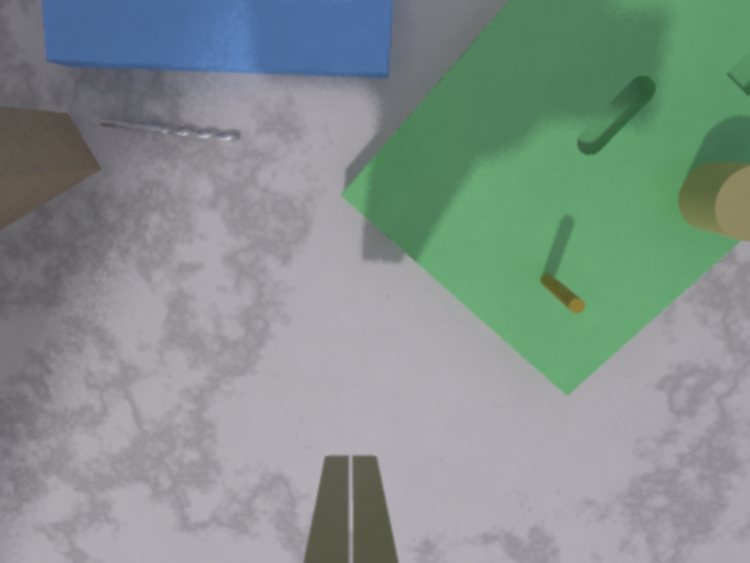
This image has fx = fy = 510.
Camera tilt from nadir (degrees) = 15
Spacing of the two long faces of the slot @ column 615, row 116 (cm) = 1
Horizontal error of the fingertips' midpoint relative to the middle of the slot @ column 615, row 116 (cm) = 13
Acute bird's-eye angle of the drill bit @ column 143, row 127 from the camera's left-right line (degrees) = 7
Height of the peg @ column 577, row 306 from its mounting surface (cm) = 3
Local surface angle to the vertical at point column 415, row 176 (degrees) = 90
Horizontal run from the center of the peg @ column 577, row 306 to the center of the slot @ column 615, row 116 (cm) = 6
